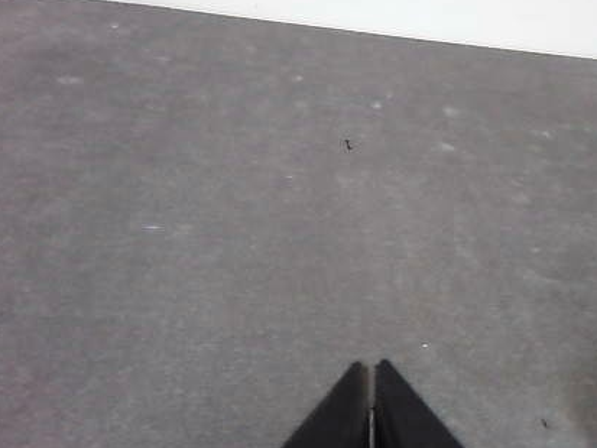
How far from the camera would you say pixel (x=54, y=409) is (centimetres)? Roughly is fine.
26 centimetres
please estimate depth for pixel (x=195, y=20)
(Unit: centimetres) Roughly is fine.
67 centimetres
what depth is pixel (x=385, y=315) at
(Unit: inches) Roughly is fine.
13 inches
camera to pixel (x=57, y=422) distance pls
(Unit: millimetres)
259 millimetres
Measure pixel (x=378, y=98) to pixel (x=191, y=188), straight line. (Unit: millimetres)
216 millimetres
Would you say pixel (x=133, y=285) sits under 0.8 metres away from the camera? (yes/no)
yes
